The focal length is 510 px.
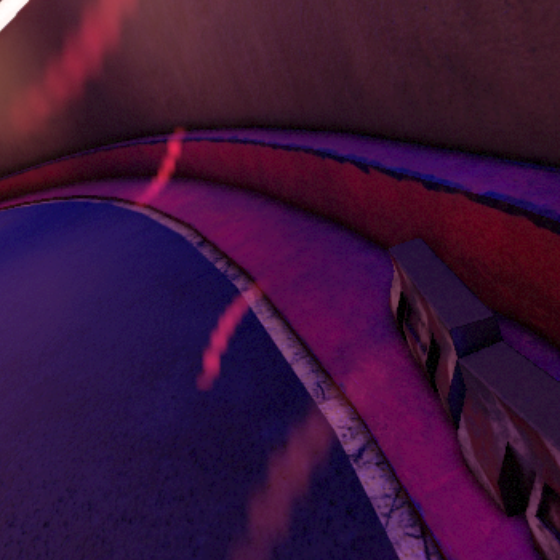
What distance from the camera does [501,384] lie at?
10.7 ft

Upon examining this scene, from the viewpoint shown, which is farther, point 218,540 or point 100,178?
point 100,178

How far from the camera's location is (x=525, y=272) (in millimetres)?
4542

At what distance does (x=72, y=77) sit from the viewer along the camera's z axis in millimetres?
19207

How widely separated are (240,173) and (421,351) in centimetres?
789

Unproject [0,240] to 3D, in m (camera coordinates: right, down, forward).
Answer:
(-10.85, -1.50, 18.24)

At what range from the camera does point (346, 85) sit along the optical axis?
23.2 ft

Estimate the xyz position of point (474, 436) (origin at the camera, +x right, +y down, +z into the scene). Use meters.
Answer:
(1.18, 0.97, 3.62)

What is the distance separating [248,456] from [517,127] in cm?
370

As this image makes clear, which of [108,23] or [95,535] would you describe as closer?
[95,535]

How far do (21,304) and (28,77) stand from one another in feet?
52.5

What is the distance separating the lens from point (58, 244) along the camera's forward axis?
14394 mm

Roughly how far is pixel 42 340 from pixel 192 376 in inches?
158

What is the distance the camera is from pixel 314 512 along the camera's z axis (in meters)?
4.14

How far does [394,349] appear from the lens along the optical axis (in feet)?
17.3

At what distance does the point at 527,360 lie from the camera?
3377 mm

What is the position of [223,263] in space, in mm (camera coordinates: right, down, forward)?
(-1042, -311, 8859)

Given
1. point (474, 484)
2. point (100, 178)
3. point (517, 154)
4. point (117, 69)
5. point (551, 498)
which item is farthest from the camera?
point (100, 178)

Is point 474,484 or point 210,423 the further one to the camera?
point 210,423

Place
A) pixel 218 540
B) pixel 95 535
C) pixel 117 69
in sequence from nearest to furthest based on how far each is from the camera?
1. pixel 218 540
2. pixel 95 535
3. pixel 117 69

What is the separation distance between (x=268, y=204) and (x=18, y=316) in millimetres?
5762

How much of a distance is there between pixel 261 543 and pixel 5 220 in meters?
22.9

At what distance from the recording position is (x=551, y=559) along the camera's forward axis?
10.4 feet
